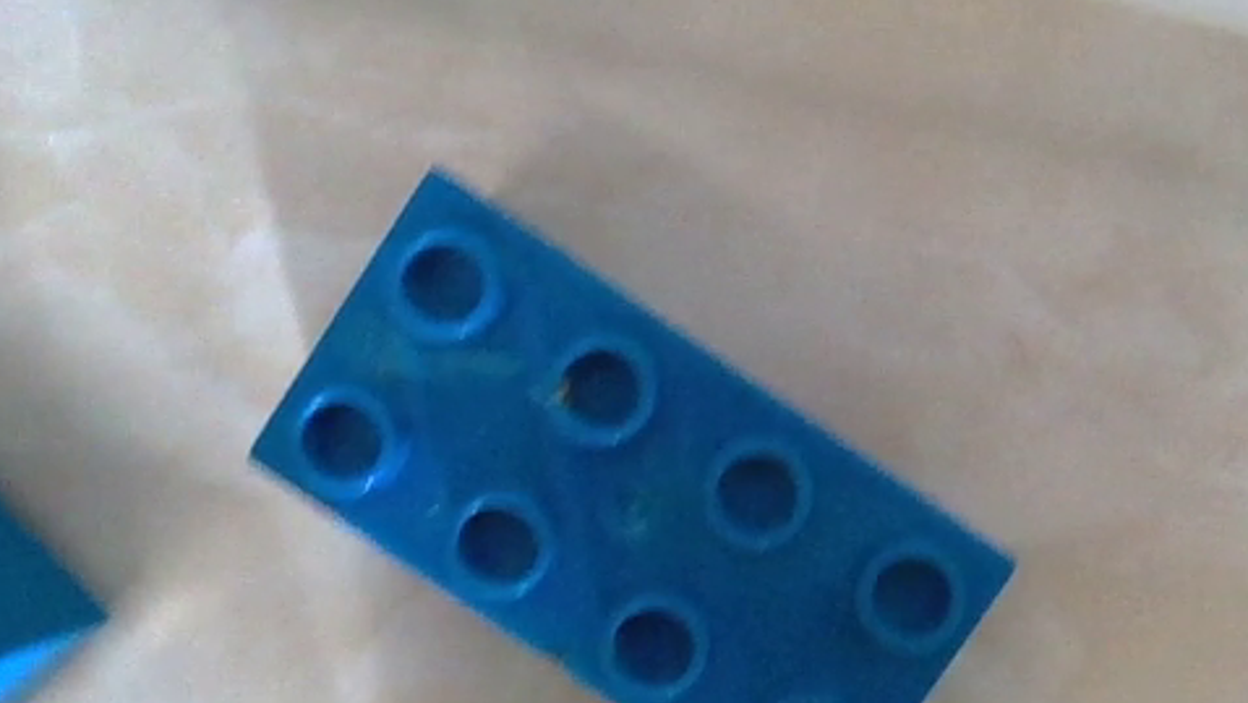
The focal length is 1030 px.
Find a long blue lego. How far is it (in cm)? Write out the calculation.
Position in the image: (635, 534)
Edges: (340, 310), (920, 702)
Span in the image = √((920 − 340)² + (702 − 310)²) = 700 px
Real span ≈ 6.2 cm
Depth = focal length × real span ÷ span in the image = 1030 × 6.2 ÷ 700 = 9.1 cm
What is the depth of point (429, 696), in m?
0.113
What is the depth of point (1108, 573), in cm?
11.2
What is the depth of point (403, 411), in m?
0.090
